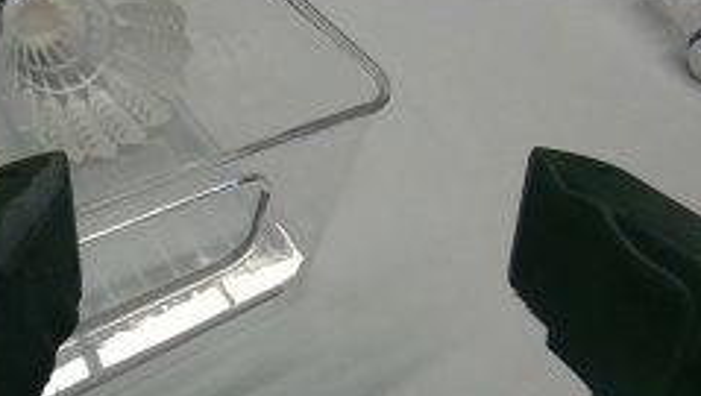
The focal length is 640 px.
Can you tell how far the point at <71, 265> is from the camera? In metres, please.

0.091 m

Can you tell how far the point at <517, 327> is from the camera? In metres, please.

0.216 m

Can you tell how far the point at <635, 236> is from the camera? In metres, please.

0.084 m

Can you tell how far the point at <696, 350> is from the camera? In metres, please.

0.077 m

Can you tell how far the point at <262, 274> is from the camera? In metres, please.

0.201 m

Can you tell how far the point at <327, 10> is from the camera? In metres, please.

0.313 m

